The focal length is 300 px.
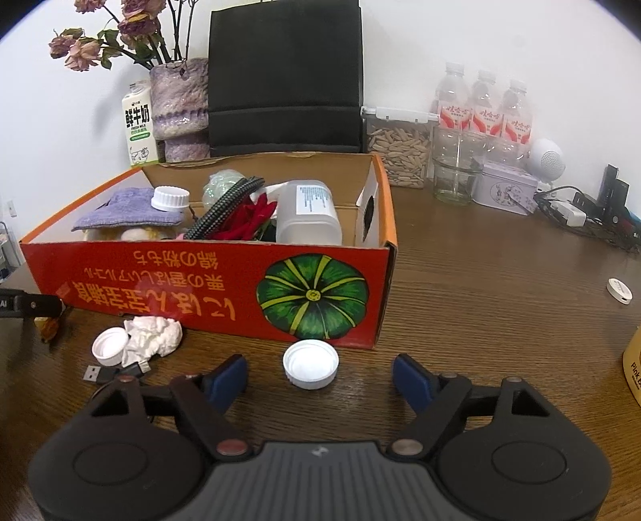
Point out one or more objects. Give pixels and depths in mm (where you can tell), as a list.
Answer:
- white bottle cap [311,364]: 160 mm
- water bottles [485,108]
- USB plug [100,374]: 147 mm
- yellow pack [633,369]

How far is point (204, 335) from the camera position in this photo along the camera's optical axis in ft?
0.616

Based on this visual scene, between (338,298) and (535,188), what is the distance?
42.5cm

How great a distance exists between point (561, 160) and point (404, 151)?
31.6cm

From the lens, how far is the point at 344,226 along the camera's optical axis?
1.059 ft

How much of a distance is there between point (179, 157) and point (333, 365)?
0.512m

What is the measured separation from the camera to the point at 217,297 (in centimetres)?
16.6

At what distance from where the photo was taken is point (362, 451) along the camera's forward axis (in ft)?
0.179

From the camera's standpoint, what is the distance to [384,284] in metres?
0.147

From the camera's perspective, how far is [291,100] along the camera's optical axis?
1.296ft

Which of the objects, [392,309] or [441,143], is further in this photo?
[441,143]

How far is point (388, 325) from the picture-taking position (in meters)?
0.197

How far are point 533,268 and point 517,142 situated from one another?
29.8cm

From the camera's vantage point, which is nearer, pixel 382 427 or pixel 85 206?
pixel 382 427

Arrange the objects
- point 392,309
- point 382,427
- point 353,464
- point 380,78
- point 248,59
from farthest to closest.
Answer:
1. point 380,78
2. point 248,59
3. point 392,309
4. point 382,427
5. point 353,464

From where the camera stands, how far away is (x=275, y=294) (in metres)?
0.159

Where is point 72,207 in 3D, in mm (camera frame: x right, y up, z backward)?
(-279, 92, -237)

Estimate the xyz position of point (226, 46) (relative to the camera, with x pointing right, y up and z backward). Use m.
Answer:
(-0.154, 0.397, -0.347)
